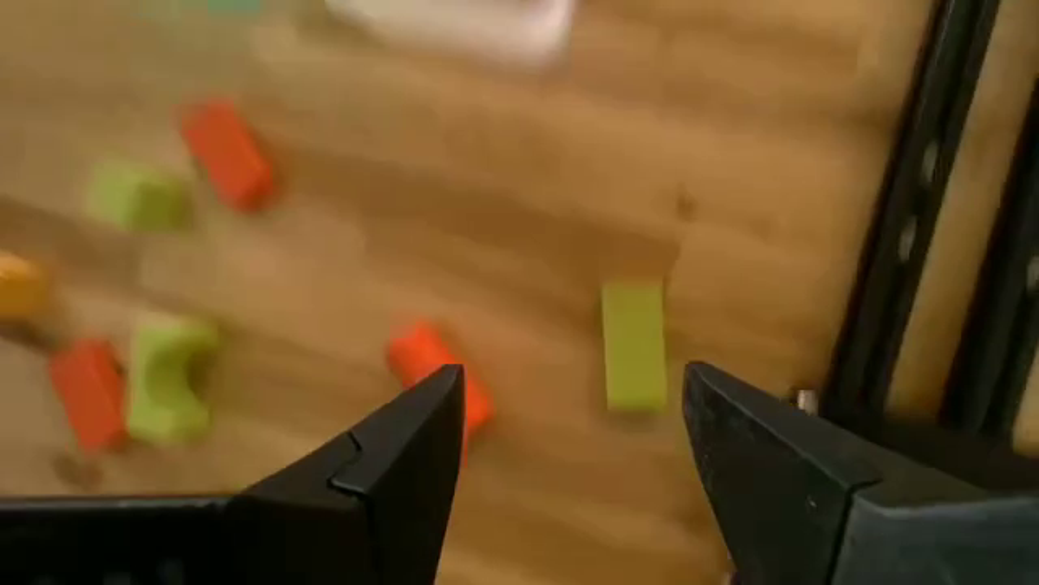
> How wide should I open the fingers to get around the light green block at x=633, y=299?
approximately 0.030 metres
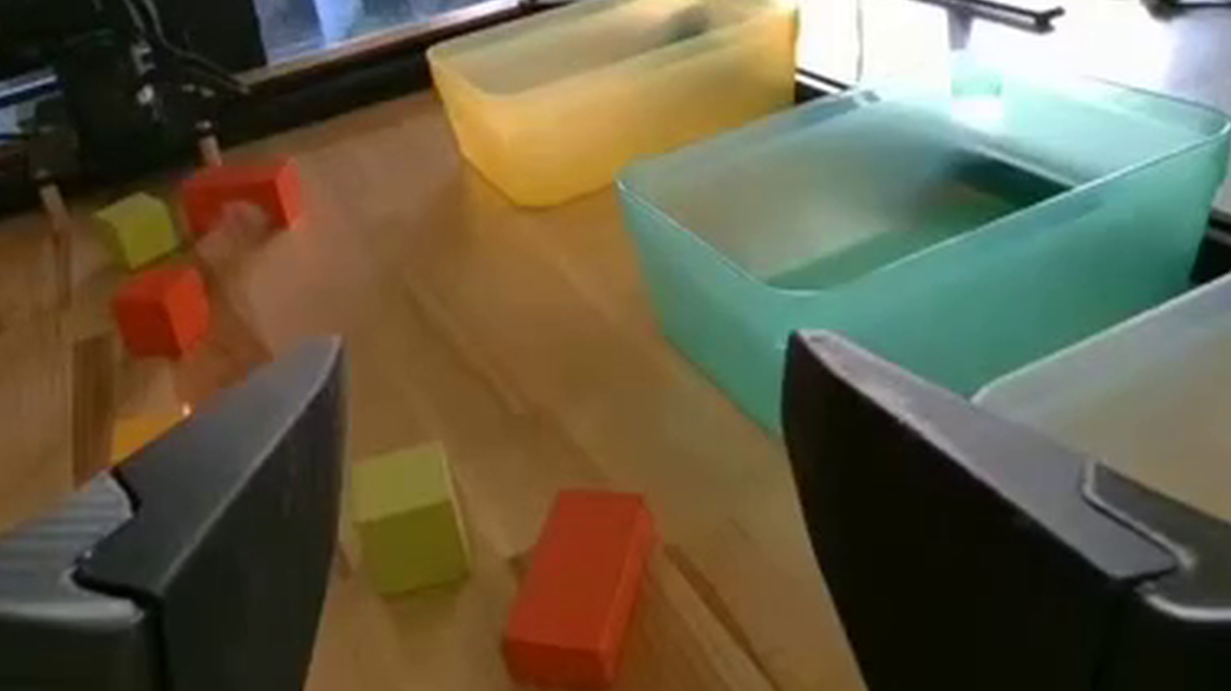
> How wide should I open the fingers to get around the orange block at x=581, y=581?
approximately 0.031 metres
